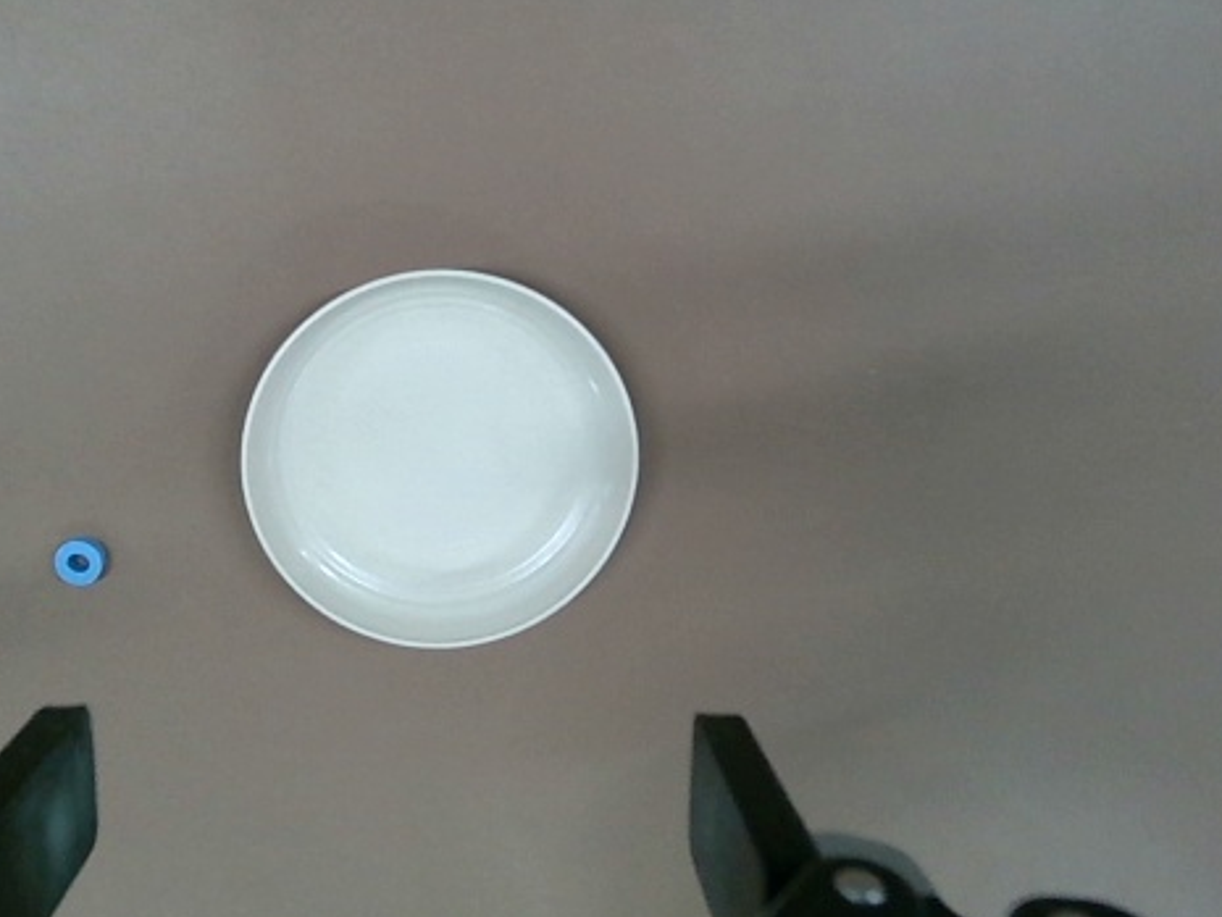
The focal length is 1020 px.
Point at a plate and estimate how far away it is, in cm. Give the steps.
Position in the image: (442, 434)
Endpoints: (243, 459), (637, 459)
Apparent span = 637 − 243 = 394 px
Physical span ≈ 19.8 cm
Distance from the camera = focal length × physical span / apparent span = 1020 × 19.8 / 394 = 51.3 cm
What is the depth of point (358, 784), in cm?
57.6
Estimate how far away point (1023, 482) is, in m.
0.550
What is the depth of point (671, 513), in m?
0.545
